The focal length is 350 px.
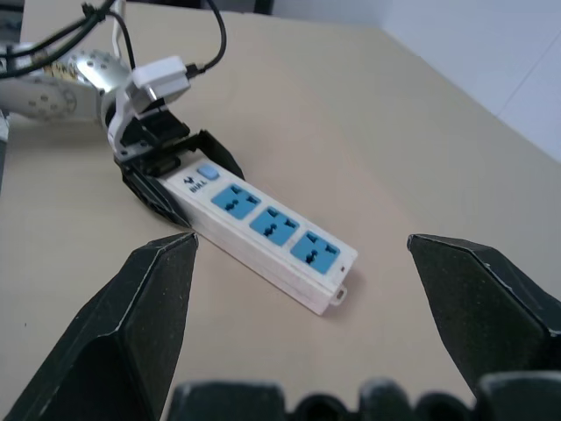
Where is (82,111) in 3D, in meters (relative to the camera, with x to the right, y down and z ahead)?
(-0.188, -0.095, 0.336)

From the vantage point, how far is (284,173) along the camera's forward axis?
15.50 inches

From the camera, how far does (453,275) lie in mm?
81

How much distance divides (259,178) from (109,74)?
0.178 m

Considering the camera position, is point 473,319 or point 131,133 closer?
point 473,319

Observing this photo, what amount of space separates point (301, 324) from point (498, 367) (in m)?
0.213

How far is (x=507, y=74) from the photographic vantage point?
0.629m

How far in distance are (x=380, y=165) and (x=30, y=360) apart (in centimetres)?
40.3

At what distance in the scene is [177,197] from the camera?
0.297m

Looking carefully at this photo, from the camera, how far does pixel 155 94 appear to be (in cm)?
26.1

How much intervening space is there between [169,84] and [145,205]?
0.371 feet

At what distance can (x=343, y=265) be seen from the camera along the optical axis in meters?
0.278

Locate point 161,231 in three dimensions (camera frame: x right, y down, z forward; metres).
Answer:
(-0.099, 0.020, 0.302)

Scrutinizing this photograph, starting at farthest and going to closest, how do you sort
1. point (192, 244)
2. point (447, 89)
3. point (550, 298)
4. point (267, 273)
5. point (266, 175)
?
point (447, 89)
point (266, 175)
point (267, 273)
point (192, 244)
point (550, 298)

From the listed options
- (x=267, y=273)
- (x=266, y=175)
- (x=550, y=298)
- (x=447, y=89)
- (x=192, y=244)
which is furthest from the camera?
(x=447, y=89)

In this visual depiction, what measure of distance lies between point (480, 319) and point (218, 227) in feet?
0.768

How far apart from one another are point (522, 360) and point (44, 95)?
378 millimetres

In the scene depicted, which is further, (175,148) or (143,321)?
(175,148)

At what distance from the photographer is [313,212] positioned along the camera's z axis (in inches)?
14.18

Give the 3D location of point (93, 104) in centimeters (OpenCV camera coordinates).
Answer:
(-17.6, -10.1, 33.3)

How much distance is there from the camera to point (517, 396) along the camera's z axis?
48mm

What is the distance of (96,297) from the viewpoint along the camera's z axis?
64mm

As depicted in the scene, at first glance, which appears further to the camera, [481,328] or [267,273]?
[267,273]
